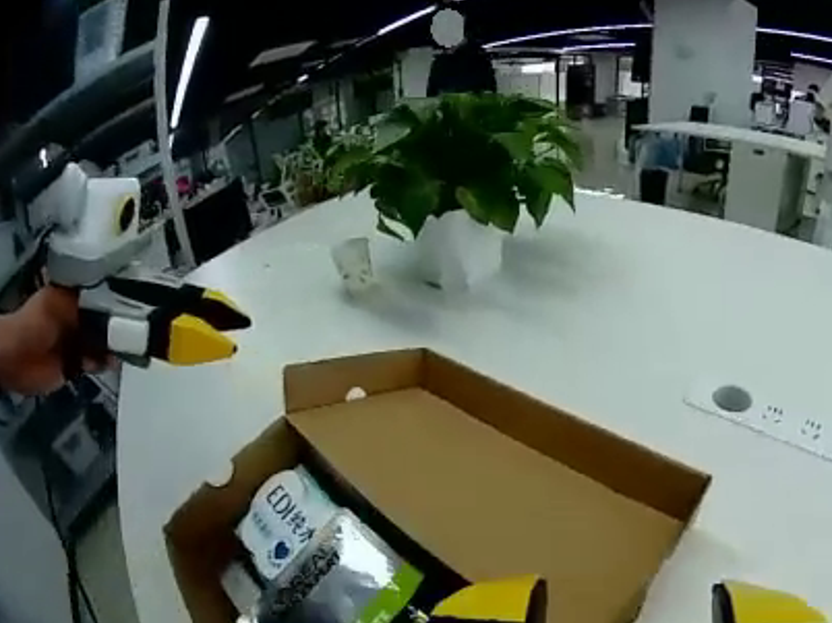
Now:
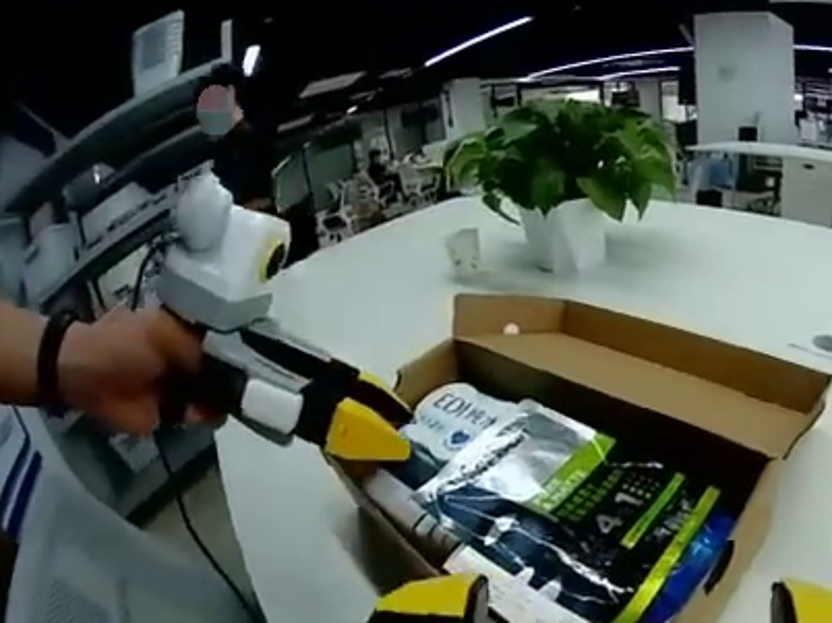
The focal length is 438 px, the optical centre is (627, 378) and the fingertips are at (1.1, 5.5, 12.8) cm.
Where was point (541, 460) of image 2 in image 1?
[350, 593]
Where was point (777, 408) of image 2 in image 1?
[647, 512]
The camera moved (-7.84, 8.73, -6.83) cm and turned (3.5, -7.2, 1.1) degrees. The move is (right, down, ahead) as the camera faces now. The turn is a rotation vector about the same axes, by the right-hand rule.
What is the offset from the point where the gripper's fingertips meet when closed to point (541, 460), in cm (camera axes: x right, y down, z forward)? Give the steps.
Same point in image 1: (350, 593)
Lens distortion: too large to triangulate
Estimated depth ≈ 27.0 cm
Right of the camera ≈ -5.4 cm
Down from the camera ≈ 5.2 cm
From the fingertips = (right, down, depth) - fingertips = (-5.4, 5.2, 27.0) - (1.1, 5.5, 12.8) = (-6.5, -0.3, 14.2) cm
Between the fingers? no
